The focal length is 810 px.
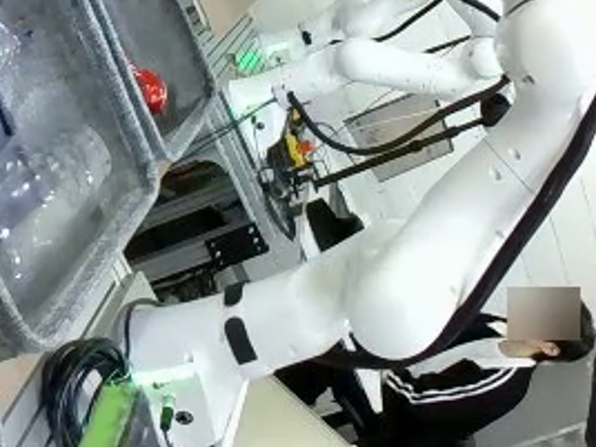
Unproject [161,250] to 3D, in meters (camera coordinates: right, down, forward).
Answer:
(-0.377, 0.076, 2.209)

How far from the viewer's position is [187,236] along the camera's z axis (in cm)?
221.7

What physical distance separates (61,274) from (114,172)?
0.155m

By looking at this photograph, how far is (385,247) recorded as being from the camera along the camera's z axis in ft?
2.852

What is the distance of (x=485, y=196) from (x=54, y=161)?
426 mm

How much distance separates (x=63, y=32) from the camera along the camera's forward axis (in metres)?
0.596

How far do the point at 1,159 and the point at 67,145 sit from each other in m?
0.067

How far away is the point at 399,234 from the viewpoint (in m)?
0.860

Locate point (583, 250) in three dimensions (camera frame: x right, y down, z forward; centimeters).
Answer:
(115.0, 11.6, 310.9)

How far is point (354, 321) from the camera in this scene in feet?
2.885

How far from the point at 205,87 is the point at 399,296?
333mm

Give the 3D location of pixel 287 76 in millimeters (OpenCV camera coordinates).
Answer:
(-23, -363, 1976)

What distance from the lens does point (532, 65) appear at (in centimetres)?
74.4

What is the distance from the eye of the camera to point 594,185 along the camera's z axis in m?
3.055

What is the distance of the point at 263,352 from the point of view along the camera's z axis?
0.934m

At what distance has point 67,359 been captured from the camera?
0.828m

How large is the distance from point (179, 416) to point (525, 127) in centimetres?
53.5

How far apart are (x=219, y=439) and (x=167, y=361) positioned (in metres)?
0.138
